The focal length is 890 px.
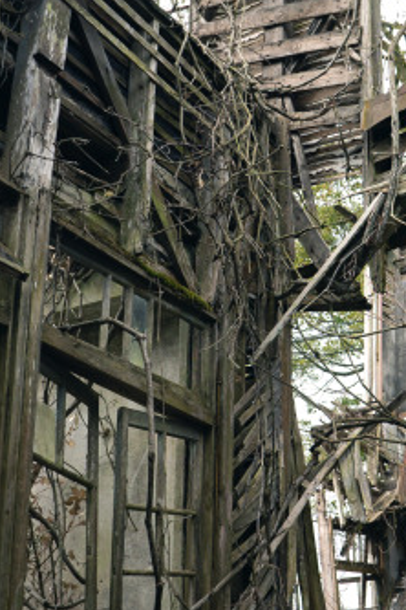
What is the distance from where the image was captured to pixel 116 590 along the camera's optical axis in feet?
18.5

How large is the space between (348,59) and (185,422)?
3.88 m

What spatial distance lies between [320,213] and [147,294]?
40.7ft

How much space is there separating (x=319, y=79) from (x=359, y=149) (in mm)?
834

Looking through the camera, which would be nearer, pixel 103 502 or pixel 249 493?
pixel 249 493

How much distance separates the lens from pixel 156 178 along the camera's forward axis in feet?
22.7

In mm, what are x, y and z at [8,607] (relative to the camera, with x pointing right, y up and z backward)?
(-986, -1536, -4587)

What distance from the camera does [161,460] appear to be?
23.6 ft

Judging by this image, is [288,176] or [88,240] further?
[288,176]

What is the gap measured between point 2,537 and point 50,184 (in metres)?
2.07

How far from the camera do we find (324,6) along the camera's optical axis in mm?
8601

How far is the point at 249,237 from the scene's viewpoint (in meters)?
6.93

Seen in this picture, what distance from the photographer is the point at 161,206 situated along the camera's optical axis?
6.79 meters

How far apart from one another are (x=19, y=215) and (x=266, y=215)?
2699 millimetres

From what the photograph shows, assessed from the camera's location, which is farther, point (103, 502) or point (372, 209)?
point (103, 502)

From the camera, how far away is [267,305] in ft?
24.1

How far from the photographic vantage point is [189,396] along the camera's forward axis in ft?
21.8

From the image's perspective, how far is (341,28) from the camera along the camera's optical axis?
853 centimetres

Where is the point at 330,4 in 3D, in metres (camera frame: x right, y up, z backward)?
(1.24, 2.91, -8.58)

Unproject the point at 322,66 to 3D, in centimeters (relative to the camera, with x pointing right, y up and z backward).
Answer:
(115, 227, -844)

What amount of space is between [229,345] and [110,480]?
2.03 metres
